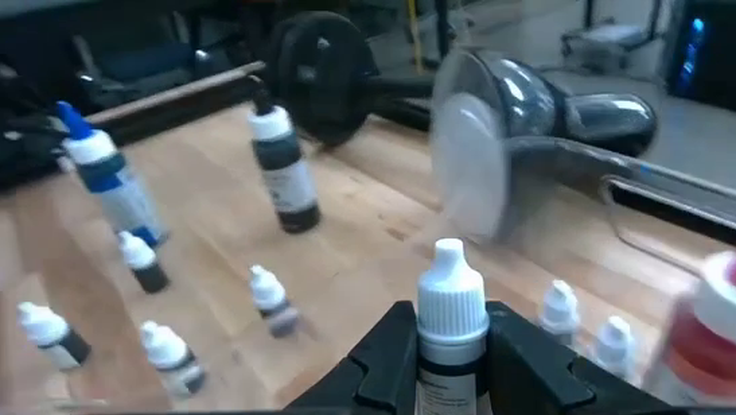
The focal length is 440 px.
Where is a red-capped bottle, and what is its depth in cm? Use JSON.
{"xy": [728, 345], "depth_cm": 14.8}
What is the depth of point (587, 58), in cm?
294.1
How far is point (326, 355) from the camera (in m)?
0.26
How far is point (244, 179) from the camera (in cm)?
44.2
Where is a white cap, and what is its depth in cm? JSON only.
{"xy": [452, 314], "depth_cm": 9.5}
